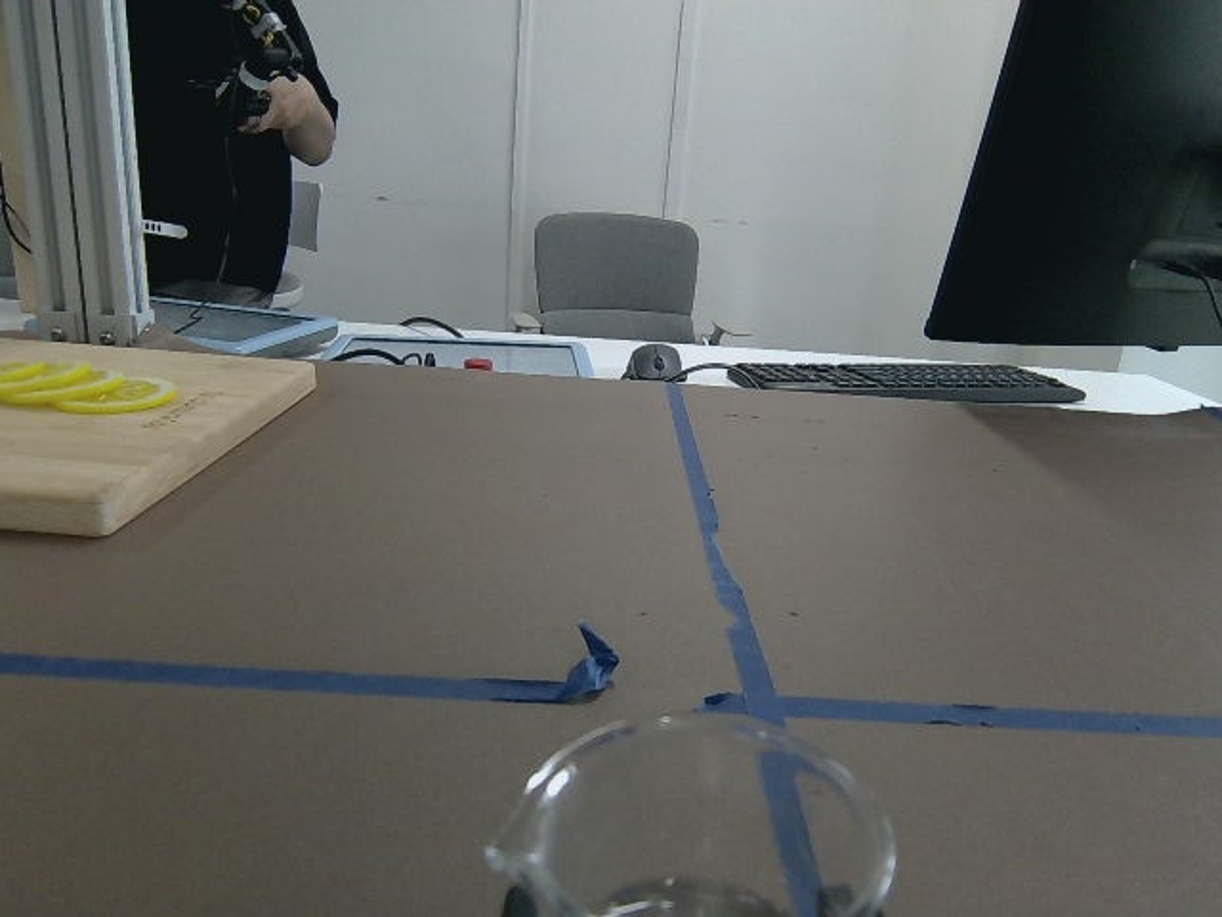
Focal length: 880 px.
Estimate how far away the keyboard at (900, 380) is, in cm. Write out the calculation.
Physical span ≈ 45.4 cm
Edge pixels: (730, 374), (1069, 386)
Apparent span = sqrt((1069 - 730)^2 + (386 - 374)^2) = 339 px
Depth = focal length * physical span / apparent span = 880 * 45.4 / 339 = 117.9 cm
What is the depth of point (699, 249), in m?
2.486
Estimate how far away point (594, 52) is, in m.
2.315
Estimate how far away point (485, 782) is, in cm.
22.4
